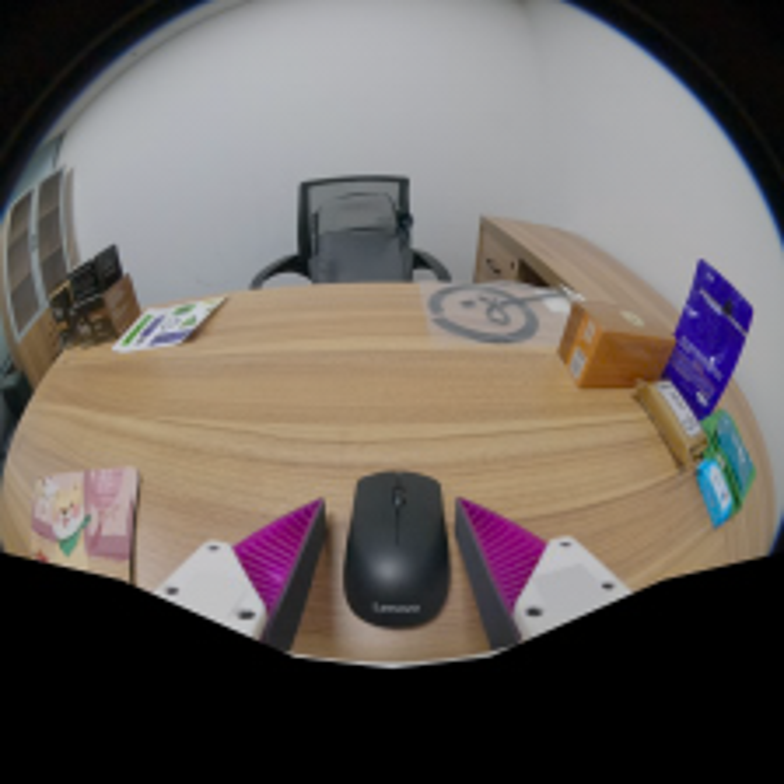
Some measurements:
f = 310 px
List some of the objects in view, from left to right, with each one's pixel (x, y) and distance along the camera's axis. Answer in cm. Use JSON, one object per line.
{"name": "black office chair", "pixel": [355, 229], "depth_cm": 91.5}
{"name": "black computer mouse", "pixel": [397, 572], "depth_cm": 13.9}
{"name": "small brown box", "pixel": [603, 344], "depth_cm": 25.2}

